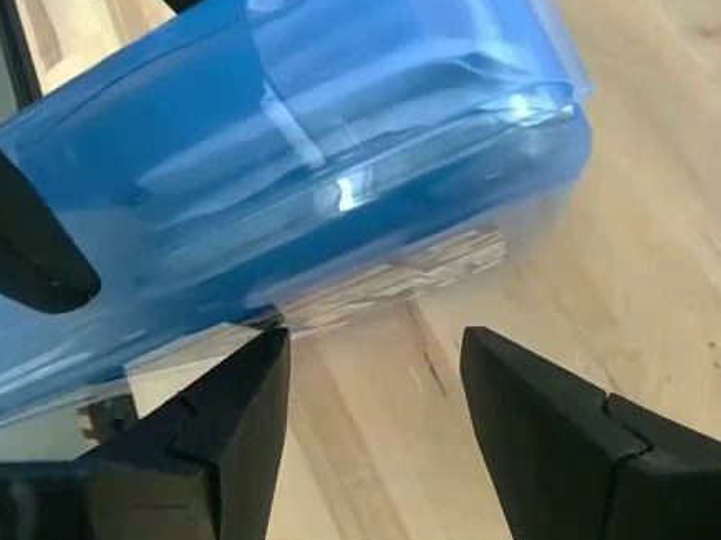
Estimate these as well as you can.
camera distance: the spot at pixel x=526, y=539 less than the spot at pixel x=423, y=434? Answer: Yes.
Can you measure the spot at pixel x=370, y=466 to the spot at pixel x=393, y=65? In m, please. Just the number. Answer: 0.16
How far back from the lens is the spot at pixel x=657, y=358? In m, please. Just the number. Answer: 0.18
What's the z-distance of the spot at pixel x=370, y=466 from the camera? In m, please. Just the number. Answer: 0.20
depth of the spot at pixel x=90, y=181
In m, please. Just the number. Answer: 0.09
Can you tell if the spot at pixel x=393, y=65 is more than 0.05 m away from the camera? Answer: Yes.
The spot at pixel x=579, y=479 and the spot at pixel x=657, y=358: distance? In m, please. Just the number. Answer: 0.13
